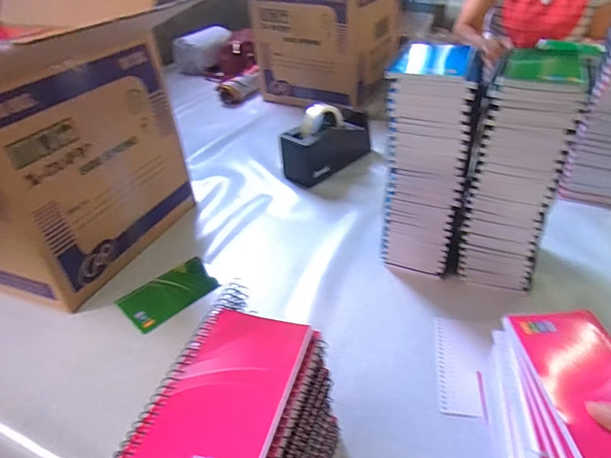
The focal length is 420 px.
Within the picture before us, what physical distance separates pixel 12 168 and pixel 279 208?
1.228 ft

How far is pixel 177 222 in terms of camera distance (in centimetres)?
72.2

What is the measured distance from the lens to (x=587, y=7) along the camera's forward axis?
109.1 cm

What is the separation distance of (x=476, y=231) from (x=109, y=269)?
1.662ft

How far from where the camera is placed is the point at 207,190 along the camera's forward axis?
2.575 ft

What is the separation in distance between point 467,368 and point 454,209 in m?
0.190

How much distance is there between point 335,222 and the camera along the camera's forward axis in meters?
0.698

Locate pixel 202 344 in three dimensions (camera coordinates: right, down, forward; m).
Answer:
(-0.076, 0.086, 0.319)

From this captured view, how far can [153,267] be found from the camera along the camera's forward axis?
685mm

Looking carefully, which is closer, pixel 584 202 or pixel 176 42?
pixel 584 202

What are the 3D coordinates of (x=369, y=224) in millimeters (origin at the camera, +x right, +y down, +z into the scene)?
(106, -7, 682)

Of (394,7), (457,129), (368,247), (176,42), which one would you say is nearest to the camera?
(457,129)

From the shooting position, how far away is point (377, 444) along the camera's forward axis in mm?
409

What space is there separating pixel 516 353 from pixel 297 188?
1.656 ft

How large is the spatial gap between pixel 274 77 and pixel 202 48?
319mm

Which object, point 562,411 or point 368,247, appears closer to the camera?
point 562,411

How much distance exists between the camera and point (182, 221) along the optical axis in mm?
729

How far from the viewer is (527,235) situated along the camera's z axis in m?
0.497

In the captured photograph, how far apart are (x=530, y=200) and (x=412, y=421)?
0.923ft

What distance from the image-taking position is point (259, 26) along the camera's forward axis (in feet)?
3.338

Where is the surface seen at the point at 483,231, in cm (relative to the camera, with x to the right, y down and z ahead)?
(22.7, 0.4, 51.8)

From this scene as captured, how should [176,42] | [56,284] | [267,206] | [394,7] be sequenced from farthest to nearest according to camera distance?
[176,42], [394,7], [267,206], [56,284]

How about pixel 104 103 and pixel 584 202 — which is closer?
pixel 104 103
